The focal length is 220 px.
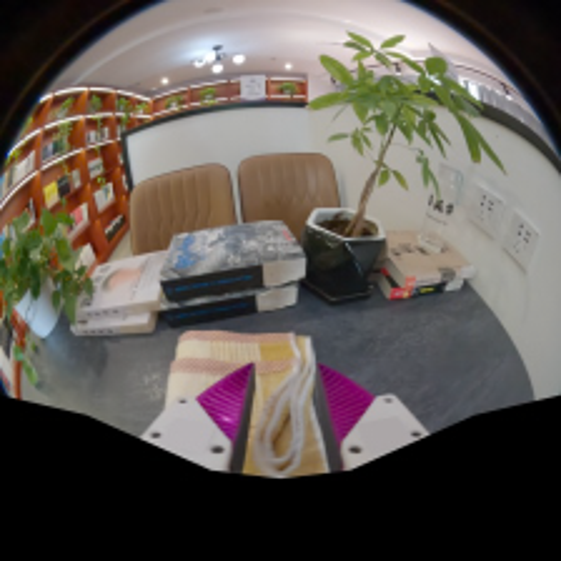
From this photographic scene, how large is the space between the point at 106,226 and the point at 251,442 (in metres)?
3.153

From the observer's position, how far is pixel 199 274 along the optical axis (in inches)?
10.87

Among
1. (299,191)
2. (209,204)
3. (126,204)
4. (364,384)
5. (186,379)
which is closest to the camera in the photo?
(186,379)

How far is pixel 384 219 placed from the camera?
28.98 inches

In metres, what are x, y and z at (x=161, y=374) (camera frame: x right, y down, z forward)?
(-0.162, 0.128, 0.245)

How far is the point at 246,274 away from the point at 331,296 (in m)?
0.135

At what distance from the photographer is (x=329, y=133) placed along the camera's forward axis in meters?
0.905

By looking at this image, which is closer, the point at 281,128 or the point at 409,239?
the point at 409,239

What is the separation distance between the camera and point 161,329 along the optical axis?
0.305 meters

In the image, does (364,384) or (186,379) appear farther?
(364,384)

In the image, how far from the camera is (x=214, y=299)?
301mm

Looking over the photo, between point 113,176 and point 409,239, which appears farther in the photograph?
point 113,176

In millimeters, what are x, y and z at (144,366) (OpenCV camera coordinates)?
(-196, 125, 250)

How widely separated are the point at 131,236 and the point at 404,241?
871 millimetres

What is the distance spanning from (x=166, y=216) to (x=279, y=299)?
0.615 m

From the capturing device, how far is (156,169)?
1.020 m

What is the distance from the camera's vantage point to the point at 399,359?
0.257m

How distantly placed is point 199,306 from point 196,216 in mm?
537

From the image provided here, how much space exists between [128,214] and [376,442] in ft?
11.262

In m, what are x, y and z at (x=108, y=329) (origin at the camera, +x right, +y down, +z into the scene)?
(-0.293, 0.084, 0.278)

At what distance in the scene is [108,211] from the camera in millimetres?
2156

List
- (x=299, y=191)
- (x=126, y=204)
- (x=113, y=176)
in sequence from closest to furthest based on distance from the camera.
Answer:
1. (x=299, y=191)
2. (x=113, y=176)
3. (x=126, y=204)

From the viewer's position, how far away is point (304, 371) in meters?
0.232
